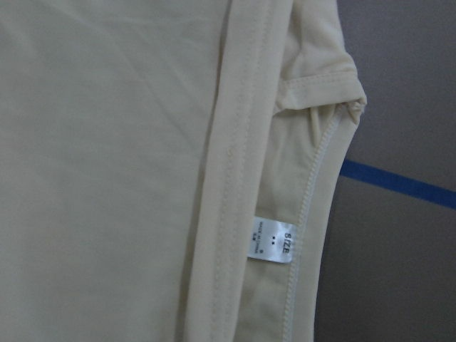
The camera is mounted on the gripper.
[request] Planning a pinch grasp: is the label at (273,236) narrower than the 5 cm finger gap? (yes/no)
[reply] yes
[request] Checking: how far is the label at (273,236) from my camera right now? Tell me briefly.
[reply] About 17.3 cm.
